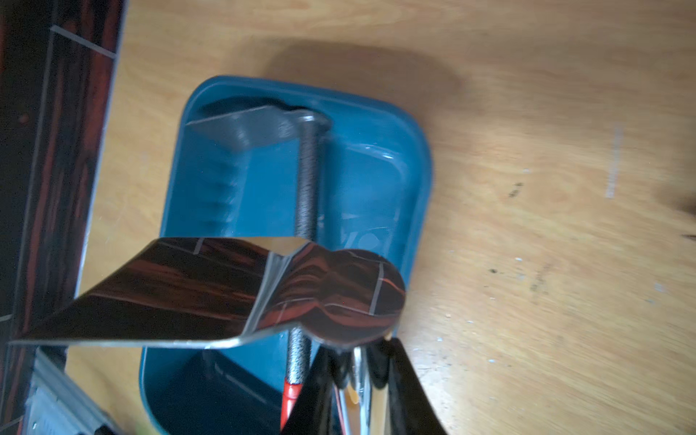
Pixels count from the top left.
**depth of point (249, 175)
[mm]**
296

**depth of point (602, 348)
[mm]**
196

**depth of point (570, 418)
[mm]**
204

